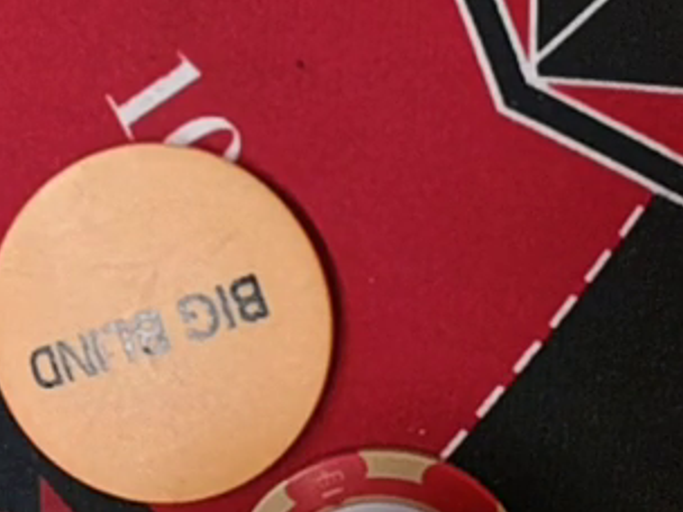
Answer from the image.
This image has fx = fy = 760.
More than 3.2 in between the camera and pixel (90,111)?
Yep
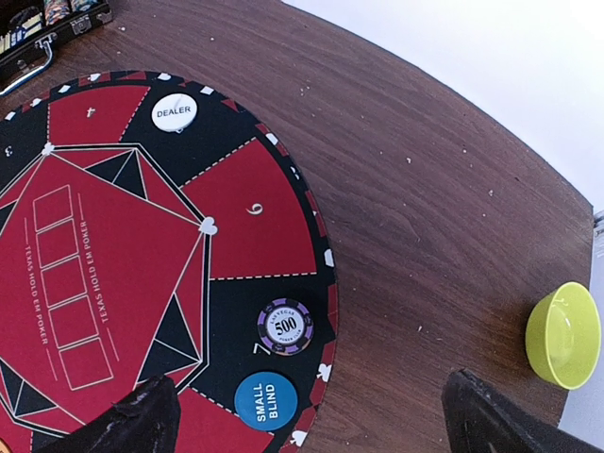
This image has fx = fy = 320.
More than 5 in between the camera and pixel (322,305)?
Yep
